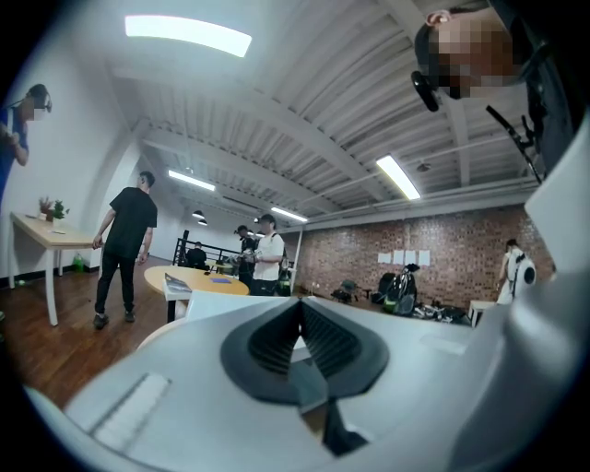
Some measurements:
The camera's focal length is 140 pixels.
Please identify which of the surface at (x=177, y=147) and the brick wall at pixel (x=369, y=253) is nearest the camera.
the surface at (x=177, y=147)
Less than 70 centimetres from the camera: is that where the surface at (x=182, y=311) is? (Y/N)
N
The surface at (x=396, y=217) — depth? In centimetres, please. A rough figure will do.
267 centimetres
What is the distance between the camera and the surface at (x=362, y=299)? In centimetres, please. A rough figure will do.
281 centimetres
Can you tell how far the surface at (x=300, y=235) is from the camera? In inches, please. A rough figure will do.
197 inches
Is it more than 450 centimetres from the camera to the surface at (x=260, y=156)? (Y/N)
N
